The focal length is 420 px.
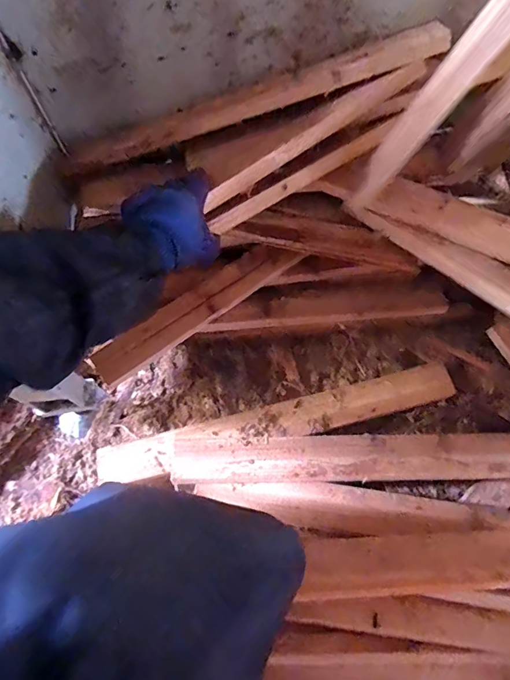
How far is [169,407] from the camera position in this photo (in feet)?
2.038

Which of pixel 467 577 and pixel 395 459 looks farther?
pixel 395 459

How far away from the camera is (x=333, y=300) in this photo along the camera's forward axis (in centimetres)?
64.3

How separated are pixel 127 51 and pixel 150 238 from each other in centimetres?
25.5

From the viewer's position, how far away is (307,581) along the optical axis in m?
0.425

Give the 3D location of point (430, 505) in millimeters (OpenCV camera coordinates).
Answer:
(204, 193, 489)

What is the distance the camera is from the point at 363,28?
481 millimetres

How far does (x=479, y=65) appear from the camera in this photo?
36.2 cm

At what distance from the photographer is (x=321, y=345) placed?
647 millimetres

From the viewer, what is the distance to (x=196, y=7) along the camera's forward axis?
1.505 feet

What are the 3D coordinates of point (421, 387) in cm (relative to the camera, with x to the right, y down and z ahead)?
(23.2, 6.6, 58.7)

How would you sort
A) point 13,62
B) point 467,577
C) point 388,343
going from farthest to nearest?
point 388,343 > point 13,62 > point 467,577

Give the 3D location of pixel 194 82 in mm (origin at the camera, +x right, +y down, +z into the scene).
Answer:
(-76, -325, 531)

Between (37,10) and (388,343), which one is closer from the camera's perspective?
(37,10)

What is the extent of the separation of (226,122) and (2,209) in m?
0.282

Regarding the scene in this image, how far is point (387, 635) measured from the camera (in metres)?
0.425

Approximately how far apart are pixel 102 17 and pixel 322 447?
548mm

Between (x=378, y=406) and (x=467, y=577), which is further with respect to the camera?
(x=378, y=406)

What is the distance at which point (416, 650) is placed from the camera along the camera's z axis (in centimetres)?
42.6

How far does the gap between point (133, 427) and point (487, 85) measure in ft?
2.108

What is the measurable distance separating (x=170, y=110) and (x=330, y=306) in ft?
1.146

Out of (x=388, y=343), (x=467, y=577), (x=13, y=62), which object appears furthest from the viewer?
(x=388, y=343)

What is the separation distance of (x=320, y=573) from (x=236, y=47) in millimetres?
592
